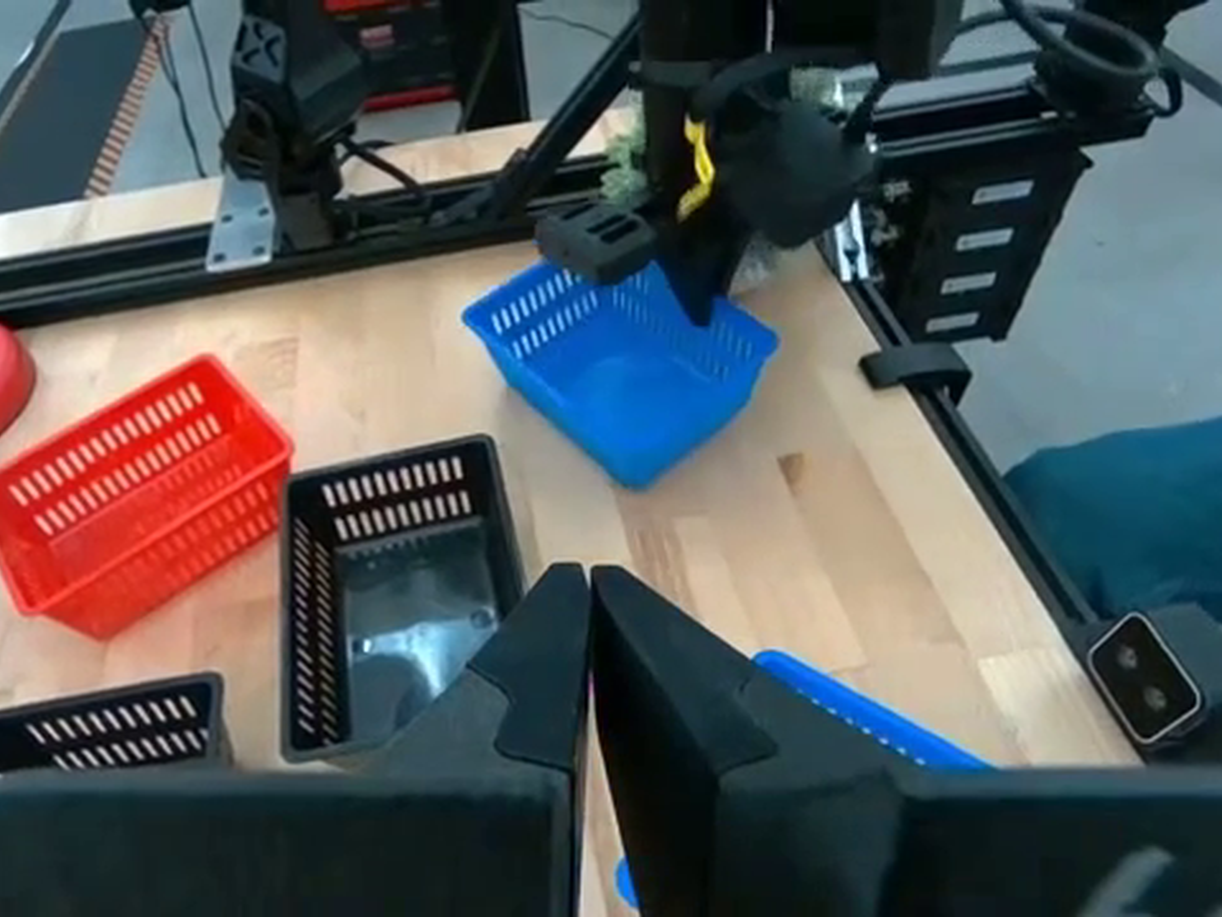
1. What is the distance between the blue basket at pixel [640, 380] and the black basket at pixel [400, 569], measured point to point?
187 mm.
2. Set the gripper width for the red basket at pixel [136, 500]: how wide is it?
150 mm.
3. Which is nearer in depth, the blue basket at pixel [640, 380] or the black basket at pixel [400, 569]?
The black basket.
